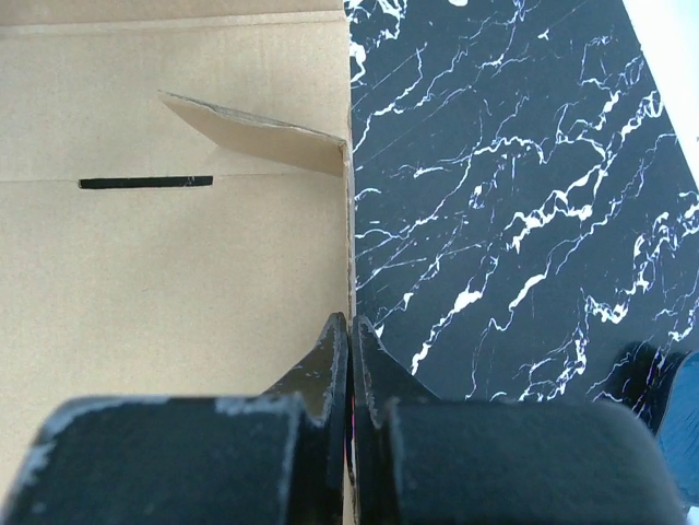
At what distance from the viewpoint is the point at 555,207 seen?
1.216 feet

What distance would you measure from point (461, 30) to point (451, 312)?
0.21m

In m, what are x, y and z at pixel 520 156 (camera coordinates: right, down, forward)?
(0.137, -0.091, 0.352)

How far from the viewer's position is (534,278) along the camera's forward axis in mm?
357

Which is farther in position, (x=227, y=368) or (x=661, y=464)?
(x=227, y=368)

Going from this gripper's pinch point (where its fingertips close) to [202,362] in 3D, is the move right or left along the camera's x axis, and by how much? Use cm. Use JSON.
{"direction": "left", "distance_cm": 6.5}

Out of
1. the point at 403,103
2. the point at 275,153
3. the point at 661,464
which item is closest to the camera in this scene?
the point at 661,464

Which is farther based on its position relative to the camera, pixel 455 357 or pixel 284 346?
pixel 455 357

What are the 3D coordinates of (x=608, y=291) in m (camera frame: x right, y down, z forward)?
(0.243, 0.023, 0.404)

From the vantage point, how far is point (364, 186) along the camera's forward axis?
284 millimetres

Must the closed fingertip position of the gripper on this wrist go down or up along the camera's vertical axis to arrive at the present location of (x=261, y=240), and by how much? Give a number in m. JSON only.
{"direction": "up", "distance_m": 0.031}

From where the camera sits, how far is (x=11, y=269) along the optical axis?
0.18 meters

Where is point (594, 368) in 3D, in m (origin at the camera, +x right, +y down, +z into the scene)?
(0.223, 0.093, 0.392)

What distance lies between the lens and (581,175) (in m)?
0.39

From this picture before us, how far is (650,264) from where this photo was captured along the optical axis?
437mm

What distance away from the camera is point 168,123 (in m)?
0.18

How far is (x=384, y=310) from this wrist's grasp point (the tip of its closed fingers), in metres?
0.14

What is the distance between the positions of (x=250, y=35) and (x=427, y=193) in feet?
0.54

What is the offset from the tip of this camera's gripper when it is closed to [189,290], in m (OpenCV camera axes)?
(-0.071, -0.009, 0.039)

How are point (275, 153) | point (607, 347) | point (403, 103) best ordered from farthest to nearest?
point (607, 347)
point (403, 103)
point (275, 153)

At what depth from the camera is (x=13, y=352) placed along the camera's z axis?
0.18m

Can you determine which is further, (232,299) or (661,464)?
(232,299)

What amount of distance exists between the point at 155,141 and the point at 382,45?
18.0 cm

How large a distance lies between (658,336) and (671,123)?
231 millimetres

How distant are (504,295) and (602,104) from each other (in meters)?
0.22

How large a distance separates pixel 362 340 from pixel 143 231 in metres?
0.12

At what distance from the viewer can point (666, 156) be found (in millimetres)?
454
